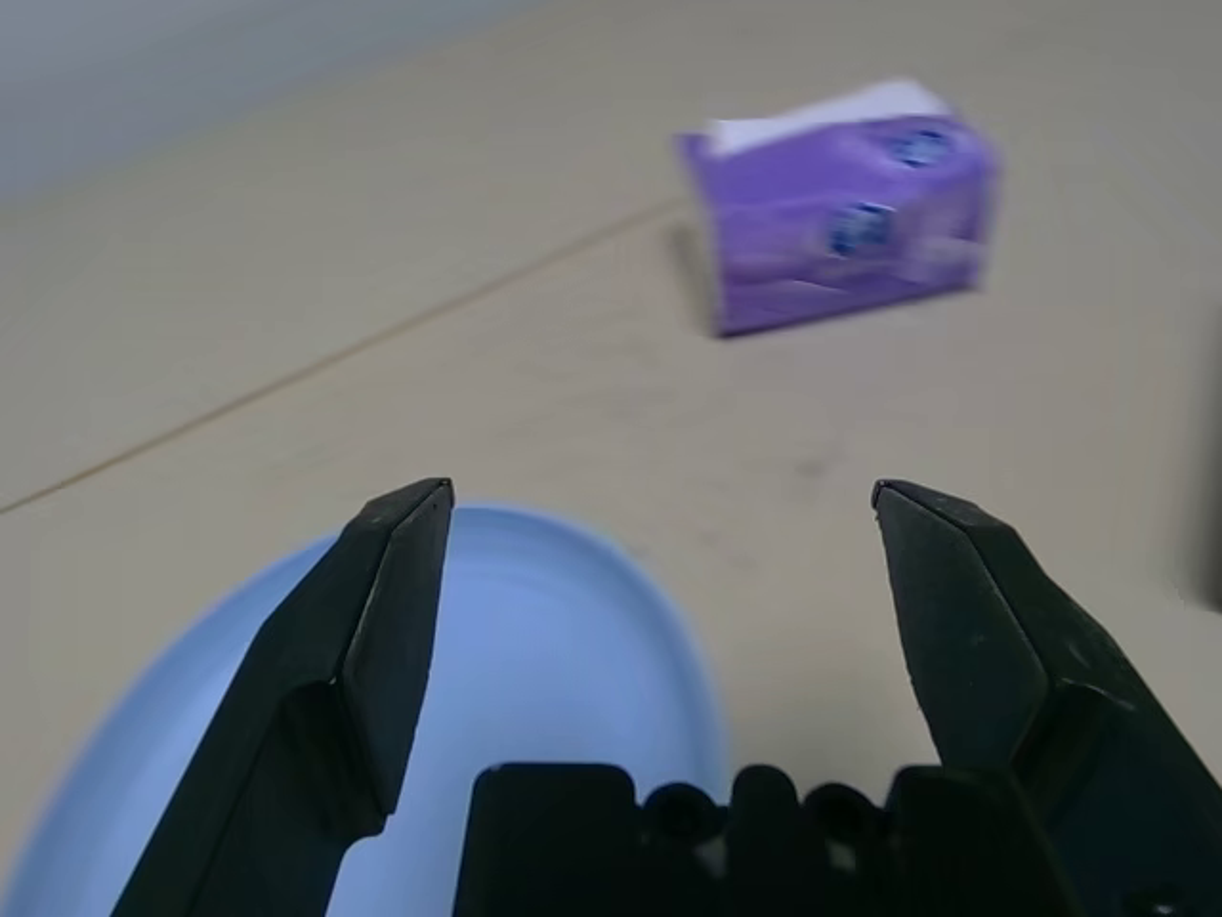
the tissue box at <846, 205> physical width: 118 millimetres.
